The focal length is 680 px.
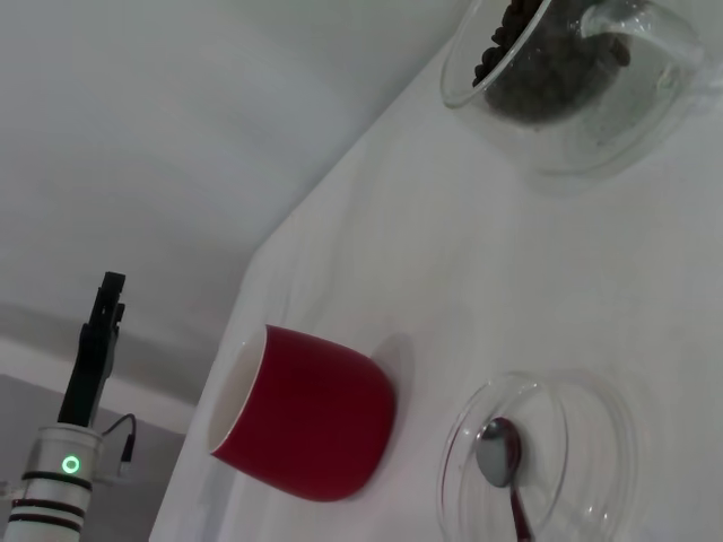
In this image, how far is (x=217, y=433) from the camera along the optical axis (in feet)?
1.31

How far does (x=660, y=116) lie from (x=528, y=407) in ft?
0.45

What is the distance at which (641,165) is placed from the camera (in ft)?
0.97

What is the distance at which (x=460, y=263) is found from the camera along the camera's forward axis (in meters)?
0.41

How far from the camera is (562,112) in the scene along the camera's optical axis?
29.8cm

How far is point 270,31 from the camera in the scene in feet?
2.16

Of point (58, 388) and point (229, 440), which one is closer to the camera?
point (229, 440)

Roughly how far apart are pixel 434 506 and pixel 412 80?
1.470 feet

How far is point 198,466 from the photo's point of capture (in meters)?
0.80

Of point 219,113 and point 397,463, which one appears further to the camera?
point 219,113

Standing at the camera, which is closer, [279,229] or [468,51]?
[468,51]

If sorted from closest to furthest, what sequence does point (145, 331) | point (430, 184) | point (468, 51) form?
point (468, 51) < point (430, 184) < point (145, 331)

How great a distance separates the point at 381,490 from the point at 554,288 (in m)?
0.15

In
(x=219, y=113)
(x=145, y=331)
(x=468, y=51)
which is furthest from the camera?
(x=145, y=331)

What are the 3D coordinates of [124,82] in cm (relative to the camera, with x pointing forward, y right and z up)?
(76.1, -26.9, 20.9)

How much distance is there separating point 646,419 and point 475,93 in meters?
0.15

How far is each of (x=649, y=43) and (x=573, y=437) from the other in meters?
0.15

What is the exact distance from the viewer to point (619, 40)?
27.4cm

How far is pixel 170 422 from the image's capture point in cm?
162.6

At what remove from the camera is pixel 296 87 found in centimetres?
71.7

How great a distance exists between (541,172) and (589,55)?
85mm

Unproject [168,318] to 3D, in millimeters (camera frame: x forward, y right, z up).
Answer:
(1296, -378, -88)

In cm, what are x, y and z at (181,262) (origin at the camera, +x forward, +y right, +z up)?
(109.9, -30.1, 1.6)
